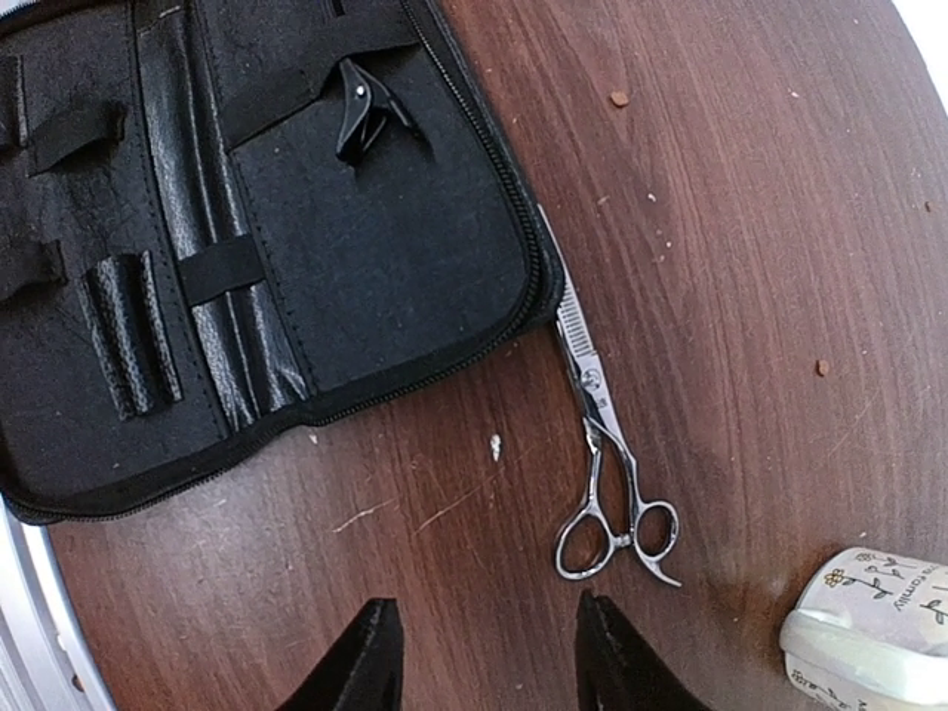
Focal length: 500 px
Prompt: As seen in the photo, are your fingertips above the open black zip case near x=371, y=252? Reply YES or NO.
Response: NO.

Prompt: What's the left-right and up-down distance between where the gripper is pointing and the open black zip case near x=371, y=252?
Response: Adjust 3.7 centimetres to the left and 5.4 centimetres up.

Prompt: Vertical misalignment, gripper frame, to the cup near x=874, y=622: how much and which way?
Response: 8.3 centimetres down.

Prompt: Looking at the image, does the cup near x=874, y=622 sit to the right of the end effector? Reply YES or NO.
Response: YES

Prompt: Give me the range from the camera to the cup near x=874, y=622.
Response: 15.2 centimetres or so.

